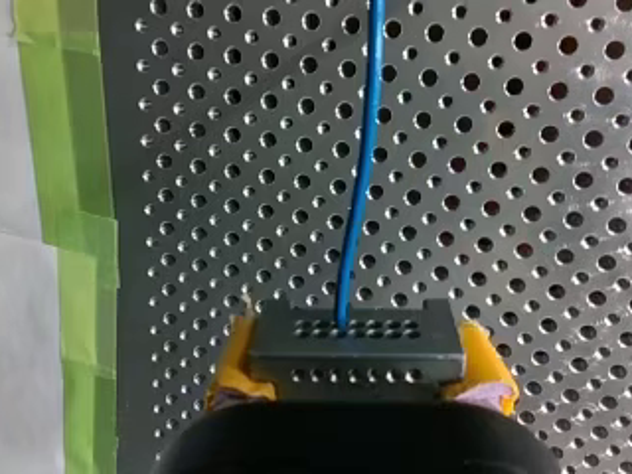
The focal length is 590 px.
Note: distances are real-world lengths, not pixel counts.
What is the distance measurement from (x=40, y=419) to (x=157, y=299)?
0.497 ft

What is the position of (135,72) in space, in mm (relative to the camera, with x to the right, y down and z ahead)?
(-96, -88, 327)

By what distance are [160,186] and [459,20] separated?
0.184 meters

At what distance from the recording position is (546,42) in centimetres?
26.9

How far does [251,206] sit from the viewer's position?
33.6 centimetres

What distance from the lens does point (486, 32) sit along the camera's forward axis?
27.4cm

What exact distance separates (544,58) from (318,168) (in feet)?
0.402

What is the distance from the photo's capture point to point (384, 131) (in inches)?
11.89

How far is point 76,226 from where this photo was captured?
0.371 m

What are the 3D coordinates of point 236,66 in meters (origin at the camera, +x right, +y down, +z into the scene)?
(-0.041, -0.088, 0.311)

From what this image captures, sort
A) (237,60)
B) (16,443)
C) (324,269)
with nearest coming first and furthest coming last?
(237,60) < (324,269) < (16,443)

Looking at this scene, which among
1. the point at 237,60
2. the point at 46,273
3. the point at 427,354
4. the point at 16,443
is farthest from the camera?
the point at 16,443

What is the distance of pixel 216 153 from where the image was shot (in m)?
0.334

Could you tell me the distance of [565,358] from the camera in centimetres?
31.7

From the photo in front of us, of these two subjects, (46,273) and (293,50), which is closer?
(293,50)

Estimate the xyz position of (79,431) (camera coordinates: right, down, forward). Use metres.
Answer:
(-0.168, 0.139, 0.432)

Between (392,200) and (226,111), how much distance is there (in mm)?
100

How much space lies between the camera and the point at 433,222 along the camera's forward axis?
0.313 m

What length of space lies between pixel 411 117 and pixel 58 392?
0.312m

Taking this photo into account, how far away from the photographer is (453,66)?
0.928 feet

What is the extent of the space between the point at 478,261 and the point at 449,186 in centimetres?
4.4

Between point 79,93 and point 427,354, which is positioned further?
point 79,93
